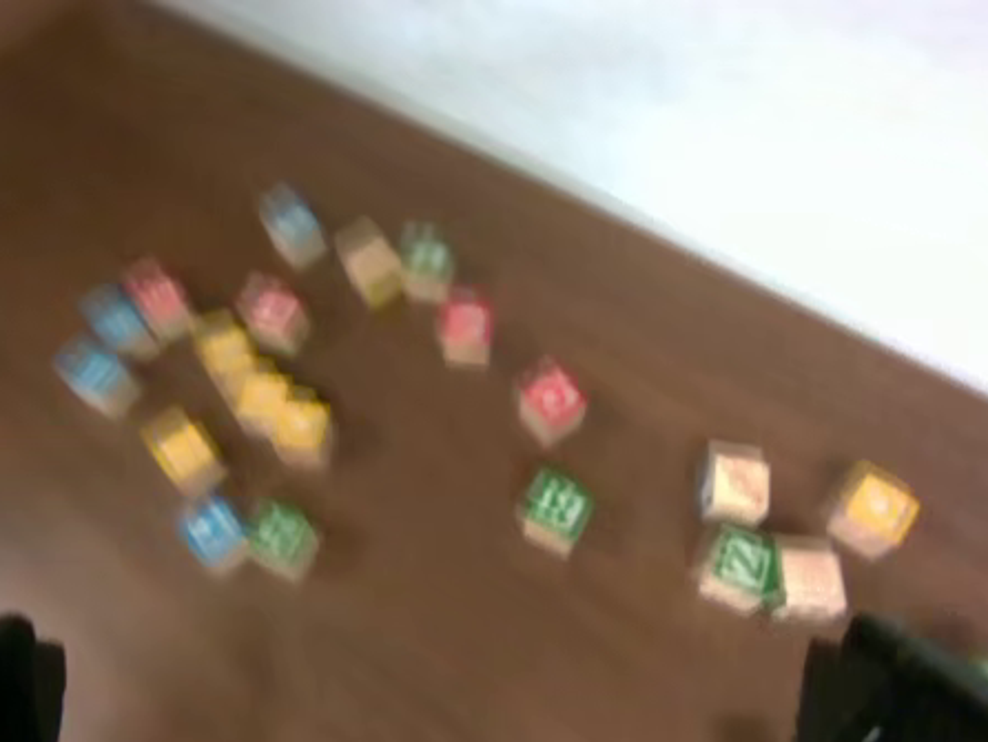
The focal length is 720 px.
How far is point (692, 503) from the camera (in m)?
0.45
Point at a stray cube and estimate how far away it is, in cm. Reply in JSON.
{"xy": [876, 506], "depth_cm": 40.7}
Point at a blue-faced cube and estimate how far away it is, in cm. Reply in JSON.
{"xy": [94, 368], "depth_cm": 50.8}
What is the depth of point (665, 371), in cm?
49.9
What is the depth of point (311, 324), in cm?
54.9
